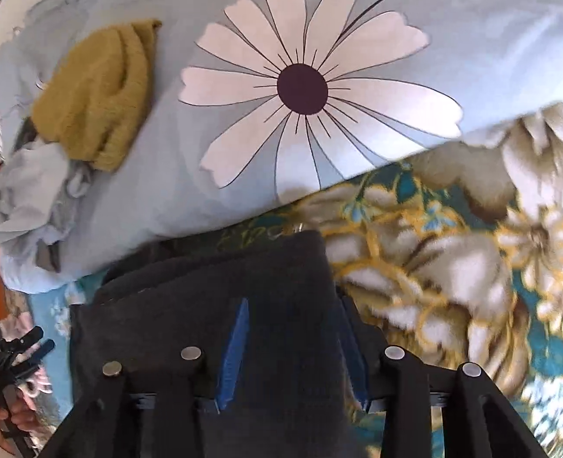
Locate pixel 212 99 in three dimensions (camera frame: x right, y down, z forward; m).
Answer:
(-0.054, -0.100, 0.185)

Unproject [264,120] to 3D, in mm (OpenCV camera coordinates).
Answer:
(-12, -76, 177)

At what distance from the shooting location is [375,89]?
0.152m

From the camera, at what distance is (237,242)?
0.220m

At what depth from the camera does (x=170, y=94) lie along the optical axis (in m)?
0.196

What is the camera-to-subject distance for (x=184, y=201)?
0.220 meters

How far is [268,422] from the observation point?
0.104 metres

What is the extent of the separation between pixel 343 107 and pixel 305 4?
98mm

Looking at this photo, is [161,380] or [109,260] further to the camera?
[109,260]

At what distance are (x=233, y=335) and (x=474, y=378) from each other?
87 millimetres

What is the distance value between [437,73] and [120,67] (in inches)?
12.01

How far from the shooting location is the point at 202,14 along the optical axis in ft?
0.619

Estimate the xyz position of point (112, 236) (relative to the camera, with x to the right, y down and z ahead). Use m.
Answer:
(-0.190, 0.007, 0.257)

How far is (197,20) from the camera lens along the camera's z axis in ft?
0.625

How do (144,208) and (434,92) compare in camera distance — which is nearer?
(434,92)

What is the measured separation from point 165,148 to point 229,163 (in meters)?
0.062

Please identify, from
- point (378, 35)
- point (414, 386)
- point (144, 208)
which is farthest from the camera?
point (144, 208)

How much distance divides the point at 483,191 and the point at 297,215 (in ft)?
0.474

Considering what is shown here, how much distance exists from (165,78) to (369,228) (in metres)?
0.221

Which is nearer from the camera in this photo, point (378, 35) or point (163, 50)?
point (378, 35)

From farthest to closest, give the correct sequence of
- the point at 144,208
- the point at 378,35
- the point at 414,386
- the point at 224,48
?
the point at 144,208 > the point at 224,48 > the point at 378,35 > the point at 414,386

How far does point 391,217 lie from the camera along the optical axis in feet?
0.576

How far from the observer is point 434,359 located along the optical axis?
14.2 centimetres
